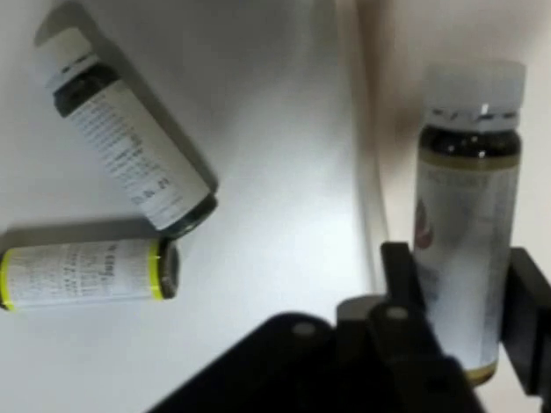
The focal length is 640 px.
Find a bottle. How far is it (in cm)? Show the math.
Position in the image: (467, 163)
Edge pixels: (414, 217), (512, 224)
Size in the image = sqrt((512 - 414)^2 + (224 - 217)^2) = 98 px
Actual size ≈ 2.4 cm
Depth = focal length * actual size / size in the image = 640 * 2.4 / 98 = 15.7 cm
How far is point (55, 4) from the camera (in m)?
0.223
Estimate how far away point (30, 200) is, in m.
0.243
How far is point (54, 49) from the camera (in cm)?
21.3
